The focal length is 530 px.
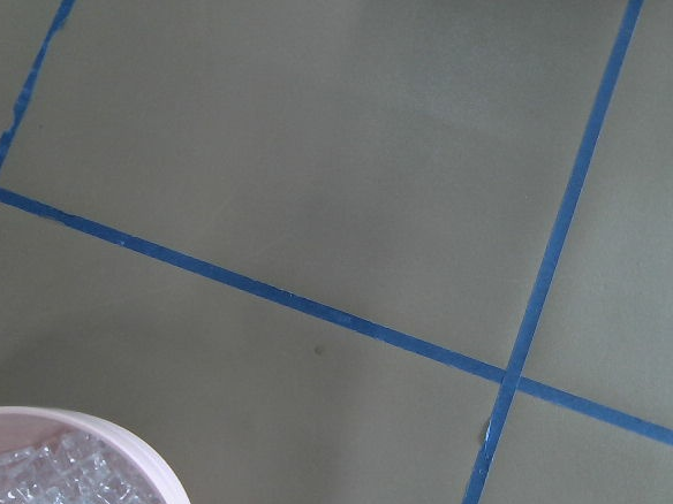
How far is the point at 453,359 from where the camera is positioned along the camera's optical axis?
36.8 cm

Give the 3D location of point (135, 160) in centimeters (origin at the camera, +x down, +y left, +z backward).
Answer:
(-6.7, 14.8, -39.4)

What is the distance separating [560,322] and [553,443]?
3.22 inches

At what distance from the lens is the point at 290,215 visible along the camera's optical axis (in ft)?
1.26

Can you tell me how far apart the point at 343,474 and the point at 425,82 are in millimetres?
285

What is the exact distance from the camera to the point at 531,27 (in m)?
0.39

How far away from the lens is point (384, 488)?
359mm

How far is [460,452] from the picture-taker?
0.36 metres

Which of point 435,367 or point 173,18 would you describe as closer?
point 435,367

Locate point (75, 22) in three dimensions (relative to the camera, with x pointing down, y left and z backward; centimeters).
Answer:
(-17.5, 19.9, -40.8)

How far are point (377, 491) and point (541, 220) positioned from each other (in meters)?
0.22

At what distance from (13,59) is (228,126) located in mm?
175

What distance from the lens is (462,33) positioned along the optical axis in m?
0.39

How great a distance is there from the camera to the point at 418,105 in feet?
1.28

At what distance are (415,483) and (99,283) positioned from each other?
262mm

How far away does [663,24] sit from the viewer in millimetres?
389

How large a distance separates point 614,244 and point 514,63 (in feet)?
0.49

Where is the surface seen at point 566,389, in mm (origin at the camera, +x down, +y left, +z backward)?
(94, -157, -362)

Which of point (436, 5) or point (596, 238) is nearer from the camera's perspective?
point (596, 238)

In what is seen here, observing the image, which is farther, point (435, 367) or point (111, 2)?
point (111, 2)

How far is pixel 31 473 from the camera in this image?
0.33 meters
